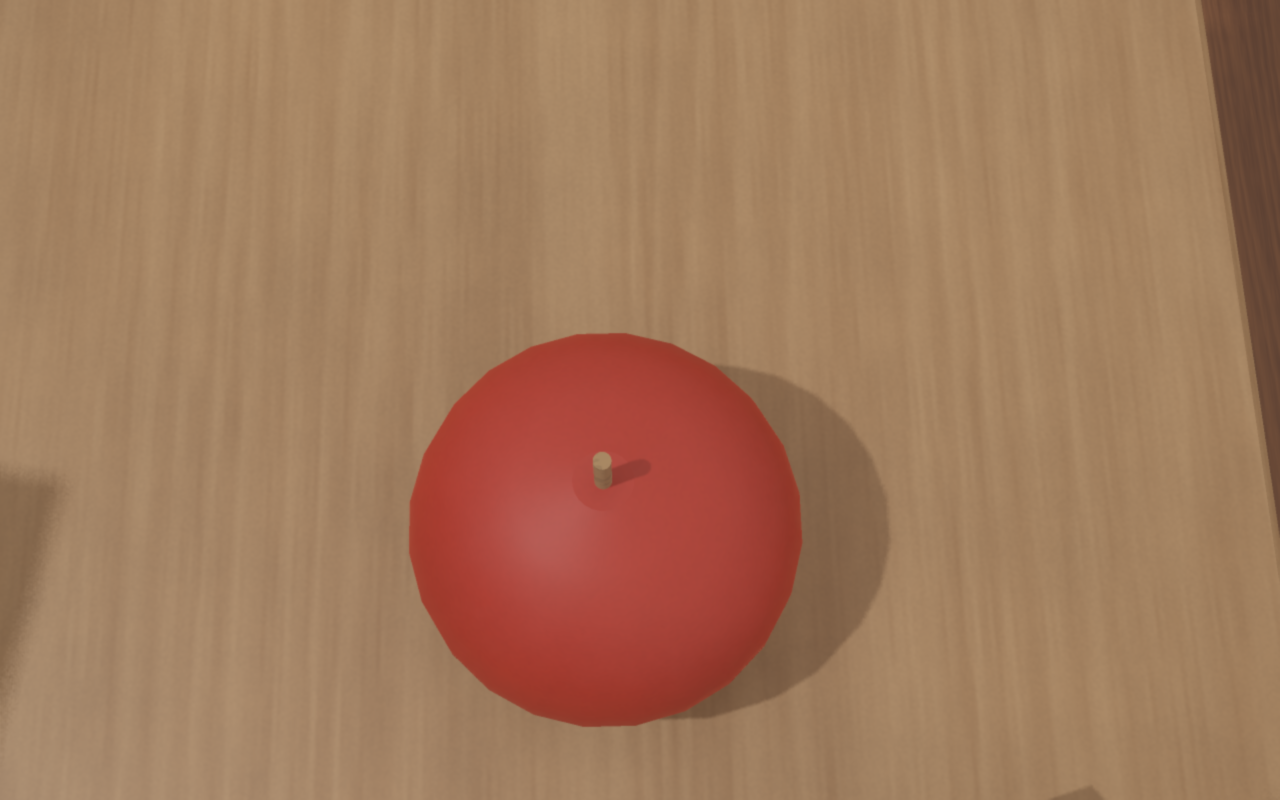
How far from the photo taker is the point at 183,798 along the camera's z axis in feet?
0.92

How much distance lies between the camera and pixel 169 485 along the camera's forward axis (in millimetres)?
296

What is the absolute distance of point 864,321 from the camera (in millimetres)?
307

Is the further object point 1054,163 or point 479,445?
point 1054,163

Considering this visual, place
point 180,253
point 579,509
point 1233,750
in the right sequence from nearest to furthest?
point 579,509, point 1233,750, point 180,253

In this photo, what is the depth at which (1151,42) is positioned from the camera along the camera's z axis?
32.5 centimetres

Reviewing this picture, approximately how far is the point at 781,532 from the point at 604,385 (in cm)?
3.4

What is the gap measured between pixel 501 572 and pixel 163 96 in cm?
13.4

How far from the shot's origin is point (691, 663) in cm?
24.5

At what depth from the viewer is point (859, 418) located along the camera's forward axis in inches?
11.85

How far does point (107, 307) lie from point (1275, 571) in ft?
0.69

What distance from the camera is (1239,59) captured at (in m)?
1.14

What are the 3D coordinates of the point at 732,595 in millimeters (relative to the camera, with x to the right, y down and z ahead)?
(13, 28, 243)

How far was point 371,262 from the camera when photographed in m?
0.31

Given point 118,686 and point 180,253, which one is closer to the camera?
point 118,686

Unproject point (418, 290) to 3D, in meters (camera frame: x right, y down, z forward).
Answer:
(-0.040, -0.020, 0.308)

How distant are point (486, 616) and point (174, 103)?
0.435ft

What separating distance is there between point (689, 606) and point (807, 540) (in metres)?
0.06

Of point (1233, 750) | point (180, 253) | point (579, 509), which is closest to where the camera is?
point (579, 509)

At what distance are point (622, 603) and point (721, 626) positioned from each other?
0.02 m

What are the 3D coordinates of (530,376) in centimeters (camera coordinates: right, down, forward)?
(-1.6, -0.3, 25.1)

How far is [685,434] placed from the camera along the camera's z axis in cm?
24.4

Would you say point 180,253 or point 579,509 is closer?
point 579,509
